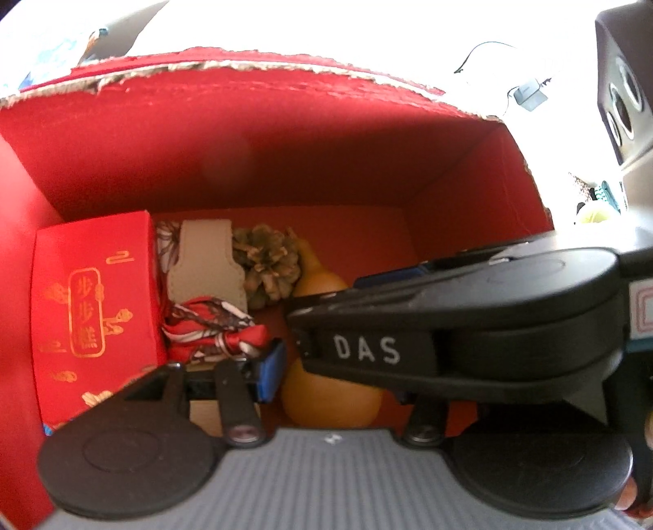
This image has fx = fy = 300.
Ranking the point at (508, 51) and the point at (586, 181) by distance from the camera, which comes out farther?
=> point at (586, 181)
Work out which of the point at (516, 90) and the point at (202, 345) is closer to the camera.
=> point at (202, 345)
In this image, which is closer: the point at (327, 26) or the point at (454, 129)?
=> point at (454, 129)
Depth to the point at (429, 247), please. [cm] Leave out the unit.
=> 24.9
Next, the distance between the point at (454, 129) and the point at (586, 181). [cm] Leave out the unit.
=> 122.8
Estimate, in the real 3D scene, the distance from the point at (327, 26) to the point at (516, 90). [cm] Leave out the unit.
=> 37.8
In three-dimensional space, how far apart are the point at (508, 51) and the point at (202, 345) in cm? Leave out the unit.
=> 70.8
